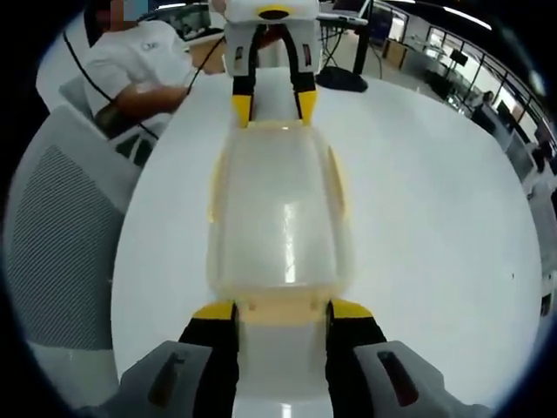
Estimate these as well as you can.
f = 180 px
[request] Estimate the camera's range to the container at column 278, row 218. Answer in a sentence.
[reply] I'd say 0.143 m.
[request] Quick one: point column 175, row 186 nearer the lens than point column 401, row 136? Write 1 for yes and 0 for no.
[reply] 1
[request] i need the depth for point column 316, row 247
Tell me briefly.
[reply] Around 0.132 m.
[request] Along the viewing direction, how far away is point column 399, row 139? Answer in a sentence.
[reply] It's about 0.210 m away.
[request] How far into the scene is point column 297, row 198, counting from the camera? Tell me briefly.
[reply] 0.153 m from the camera.
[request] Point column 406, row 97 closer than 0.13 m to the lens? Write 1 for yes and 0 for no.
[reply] 0
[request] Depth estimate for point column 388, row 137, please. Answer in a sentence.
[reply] The camera is 0.211 m from point column 388, row 137.
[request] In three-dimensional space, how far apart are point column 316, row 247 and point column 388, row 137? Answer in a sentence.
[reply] It comes to 0.199 m.
